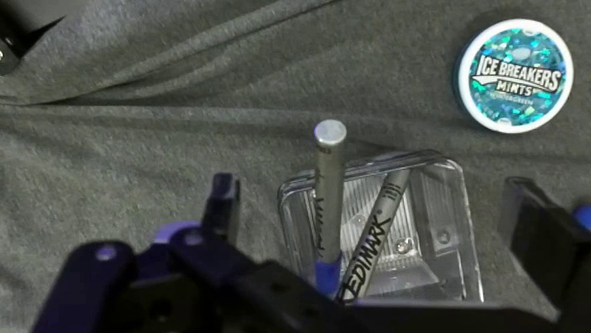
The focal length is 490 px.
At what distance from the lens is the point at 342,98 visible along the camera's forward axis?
353 millimetres

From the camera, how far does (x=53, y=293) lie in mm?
95

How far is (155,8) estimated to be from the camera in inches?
12.39

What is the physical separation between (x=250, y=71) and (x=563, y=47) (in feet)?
0.704

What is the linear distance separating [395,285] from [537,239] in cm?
20.6

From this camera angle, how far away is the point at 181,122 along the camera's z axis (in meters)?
0.351

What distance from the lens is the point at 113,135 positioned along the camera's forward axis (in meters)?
0.351

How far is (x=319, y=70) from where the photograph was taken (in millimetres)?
348

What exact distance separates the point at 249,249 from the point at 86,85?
167mm

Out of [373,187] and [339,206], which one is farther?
[373,187]

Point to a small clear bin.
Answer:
(457, 218)

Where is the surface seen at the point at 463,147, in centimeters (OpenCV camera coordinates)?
(12.3, -1.4, 36.2)

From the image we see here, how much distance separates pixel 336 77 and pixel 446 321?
27.2 centimetres

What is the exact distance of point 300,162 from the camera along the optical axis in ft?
1.188

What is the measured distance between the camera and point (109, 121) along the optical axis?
34.8cm

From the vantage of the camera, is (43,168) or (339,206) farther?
(43,168)

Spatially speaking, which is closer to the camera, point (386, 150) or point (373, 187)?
point (373, 187)

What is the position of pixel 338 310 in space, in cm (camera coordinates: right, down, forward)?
(0.8, 2.5, 8.7)
